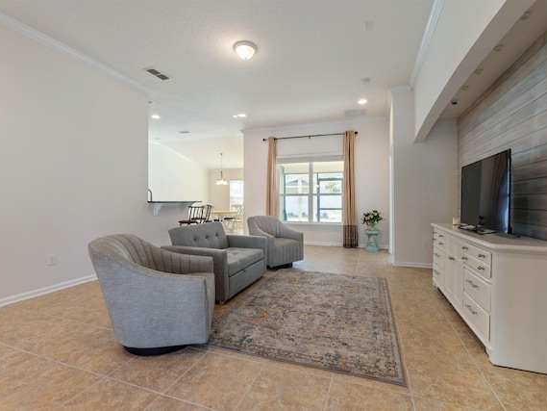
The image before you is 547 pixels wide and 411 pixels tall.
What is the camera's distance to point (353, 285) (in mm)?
3239

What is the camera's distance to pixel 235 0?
8.08 ft

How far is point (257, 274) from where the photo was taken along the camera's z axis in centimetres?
336

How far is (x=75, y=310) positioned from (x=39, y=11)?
307cm

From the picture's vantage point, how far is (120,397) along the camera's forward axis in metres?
1.46

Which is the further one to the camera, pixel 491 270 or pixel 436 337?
pixel 436 337

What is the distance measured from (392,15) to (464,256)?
247 cm

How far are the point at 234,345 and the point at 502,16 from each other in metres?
2.69

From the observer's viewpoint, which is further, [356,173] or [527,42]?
[356,173]

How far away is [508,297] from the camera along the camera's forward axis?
1614 millimetres

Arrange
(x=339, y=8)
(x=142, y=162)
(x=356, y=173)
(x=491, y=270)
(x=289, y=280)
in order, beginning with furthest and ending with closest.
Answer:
(x=356, y=173), (x=142, y=162), (x=289, y=280), (x=339, y=8), (x=491, y=270)

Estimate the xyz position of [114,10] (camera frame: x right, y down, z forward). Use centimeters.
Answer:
(-160, -198, 266)

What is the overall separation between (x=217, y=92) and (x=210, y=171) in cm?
758

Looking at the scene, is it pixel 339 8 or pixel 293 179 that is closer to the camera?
pixel 339 8

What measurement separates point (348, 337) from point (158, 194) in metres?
8.42

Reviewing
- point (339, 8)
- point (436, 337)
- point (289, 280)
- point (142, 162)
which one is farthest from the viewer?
point (142, 162)

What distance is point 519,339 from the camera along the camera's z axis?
159 cm

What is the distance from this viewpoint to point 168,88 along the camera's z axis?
14.4 feet

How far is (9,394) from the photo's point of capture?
151 centimetres

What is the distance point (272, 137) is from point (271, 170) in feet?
2.83

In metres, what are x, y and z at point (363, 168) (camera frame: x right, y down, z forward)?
(2.10, -0.84, 5.82)

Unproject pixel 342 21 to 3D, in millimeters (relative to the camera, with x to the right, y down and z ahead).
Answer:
(744, -1958, 2697)

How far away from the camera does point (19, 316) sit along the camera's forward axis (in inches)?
99.8
